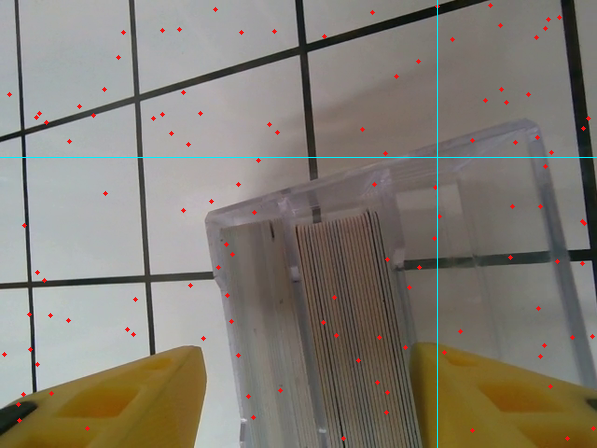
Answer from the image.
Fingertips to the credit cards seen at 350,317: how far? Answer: 1.6 cm.
